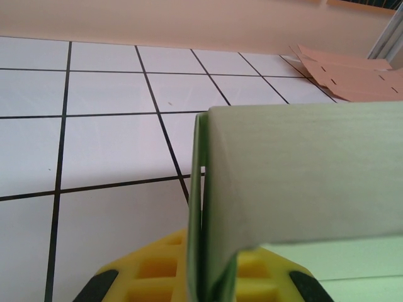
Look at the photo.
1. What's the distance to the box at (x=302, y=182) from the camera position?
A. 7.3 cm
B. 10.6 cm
A
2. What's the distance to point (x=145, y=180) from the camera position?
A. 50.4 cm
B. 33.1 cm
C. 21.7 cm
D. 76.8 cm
C
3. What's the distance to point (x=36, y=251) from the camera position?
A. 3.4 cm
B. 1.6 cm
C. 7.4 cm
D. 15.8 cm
D
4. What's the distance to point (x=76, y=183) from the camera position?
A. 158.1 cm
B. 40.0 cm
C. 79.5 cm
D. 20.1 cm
D
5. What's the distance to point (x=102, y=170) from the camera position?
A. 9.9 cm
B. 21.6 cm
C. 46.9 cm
B
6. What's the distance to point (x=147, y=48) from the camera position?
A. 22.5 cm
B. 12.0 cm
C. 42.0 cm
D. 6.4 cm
C
